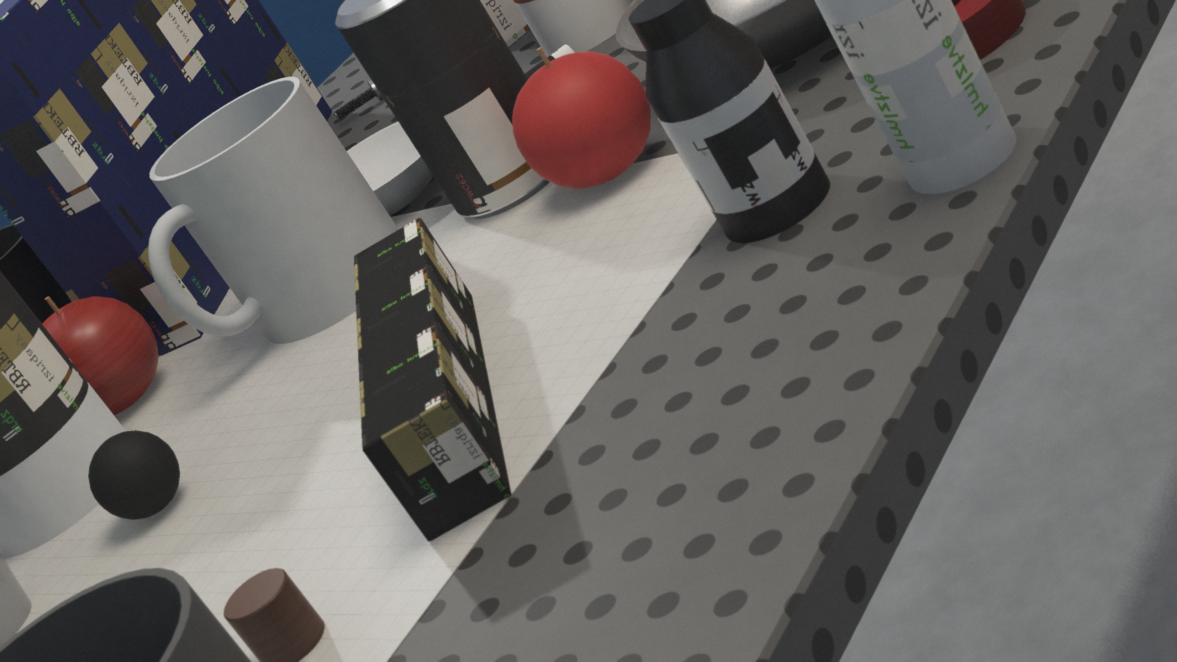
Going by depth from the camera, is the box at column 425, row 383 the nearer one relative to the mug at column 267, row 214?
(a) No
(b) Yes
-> (b)
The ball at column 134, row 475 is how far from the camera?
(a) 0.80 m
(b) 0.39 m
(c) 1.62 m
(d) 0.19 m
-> (a)
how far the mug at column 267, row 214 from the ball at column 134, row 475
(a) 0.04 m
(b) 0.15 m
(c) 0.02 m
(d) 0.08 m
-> (b)
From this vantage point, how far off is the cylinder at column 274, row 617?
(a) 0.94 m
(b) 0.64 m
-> (b)
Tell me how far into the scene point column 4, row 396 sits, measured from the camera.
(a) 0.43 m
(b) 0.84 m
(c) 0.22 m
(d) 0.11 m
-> (b)
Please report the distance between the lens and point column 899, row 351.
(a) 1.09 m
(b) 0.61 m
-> (b)
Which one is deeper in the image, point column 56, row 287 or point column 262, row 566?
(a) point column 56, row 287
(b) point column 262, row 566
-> (a)
